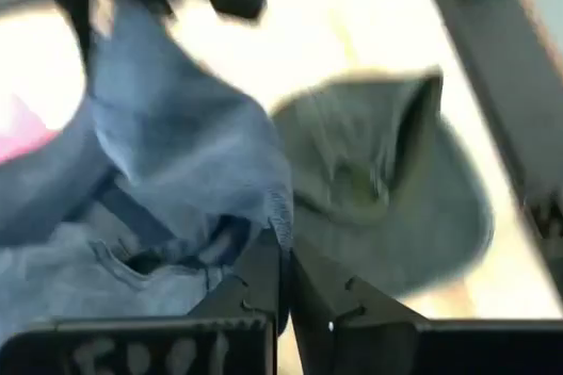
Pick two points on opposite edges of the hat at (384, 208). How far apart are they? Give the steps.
Real size ≈ 22.1 cm
Opposite edges: (337, 81), (414, 287)
Apparent size = √((414 - 337)² + (287 - 81)²) = 220 px
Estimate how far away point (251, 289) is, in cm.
6.8
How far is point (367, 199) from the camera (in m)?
0.315
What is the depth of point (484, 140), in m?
0.332
